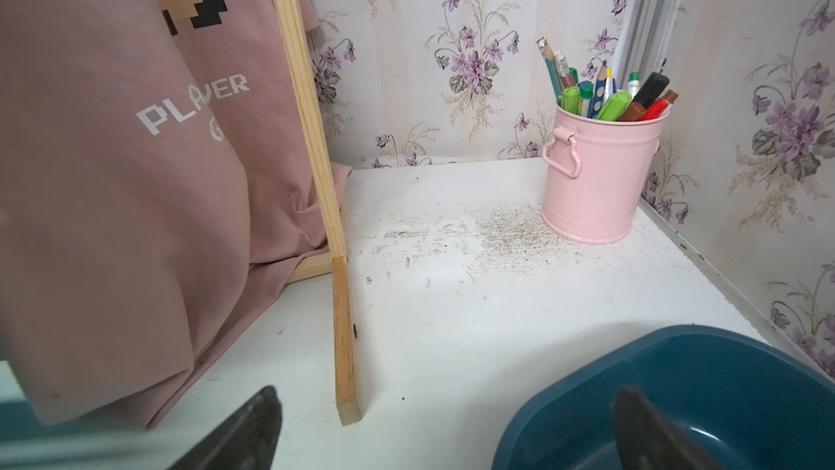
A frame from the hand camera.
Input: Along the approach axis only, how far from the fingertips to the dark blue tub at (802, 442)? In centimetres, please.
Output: 3.1 cm
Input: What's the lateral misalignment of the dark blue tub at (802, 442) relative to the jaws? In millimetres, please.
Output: right: 166 mm
